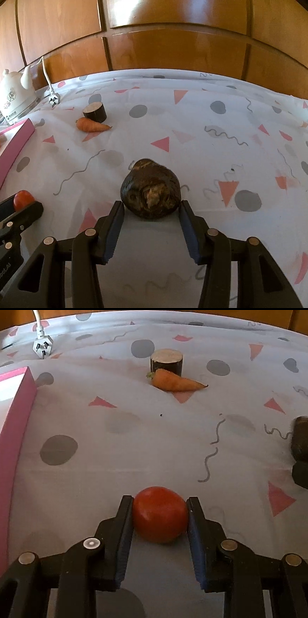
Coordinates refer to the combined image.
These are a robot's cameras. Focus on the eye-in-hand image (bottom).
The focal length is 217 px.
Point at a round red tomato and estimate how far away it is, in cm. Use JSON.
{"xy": [159, 513], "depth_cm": 10.1}
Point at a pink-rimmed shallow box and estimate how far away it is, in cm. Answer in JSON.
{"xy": [8, 454], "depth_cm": 12.3}
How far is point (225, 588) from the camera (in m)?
0.065
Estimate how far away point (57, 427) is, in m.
0.169
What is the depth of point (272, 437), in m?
0.177
